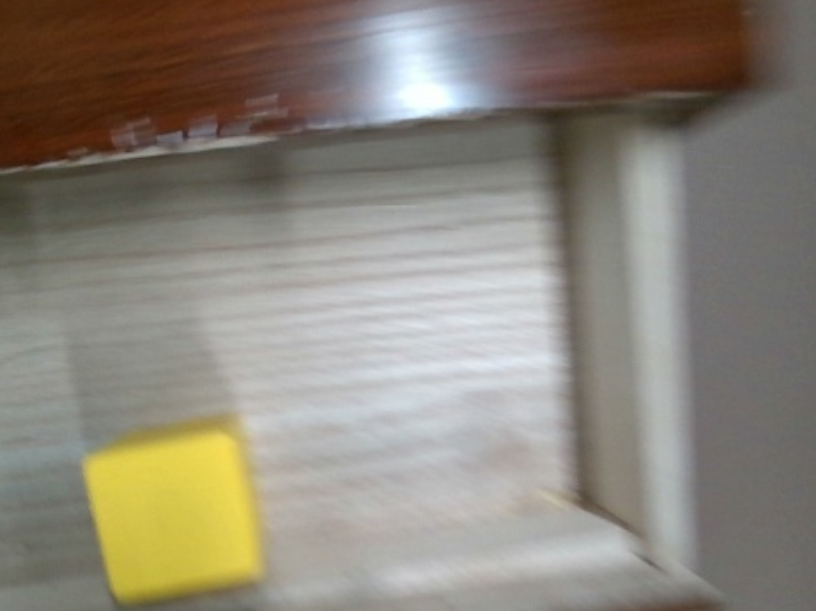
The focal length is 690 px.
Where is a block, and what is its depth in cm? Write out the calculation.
Position in the image: (172, 498)
Endpoints: (97, 525), (253, 496)
Apparent size = √((253 - 97)² + (525 - 496)²) = 159 px
Real size ≈ 5.4 cm
Distance = focal length × real size / apparent size = 690 × 5.4 / 159 = 23.4 cm
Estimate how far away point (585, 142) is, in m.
0.27
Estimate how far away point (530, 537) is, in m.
0.27
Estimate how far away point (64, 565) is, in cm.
28.8
